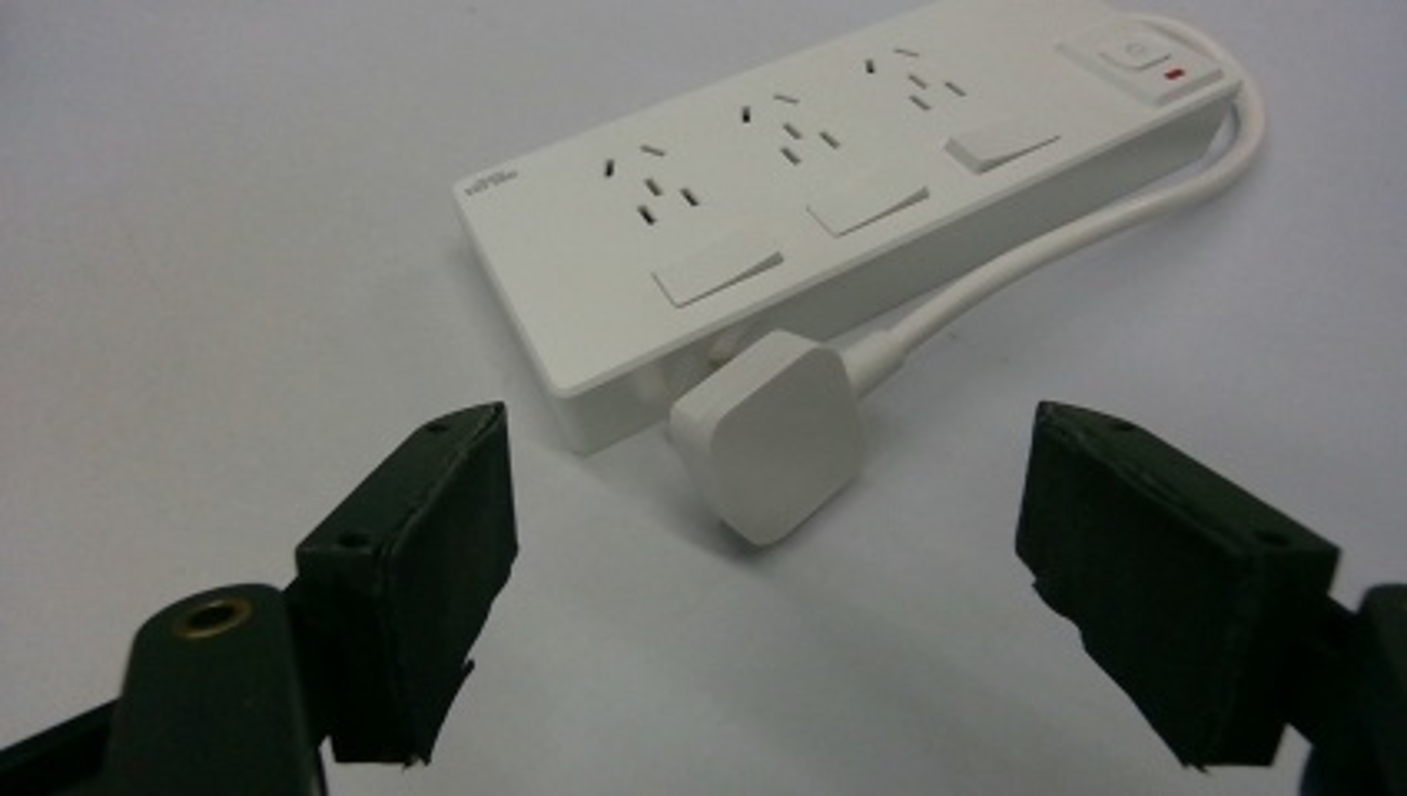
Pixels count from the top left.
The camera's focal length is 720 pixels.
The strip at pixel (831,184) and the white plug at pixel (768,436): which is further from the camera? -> strip
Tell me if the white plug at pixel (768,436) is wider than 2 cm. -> yes
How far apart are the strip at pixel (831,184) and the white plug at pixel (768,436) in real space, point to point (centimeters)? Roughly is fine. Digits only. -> 8
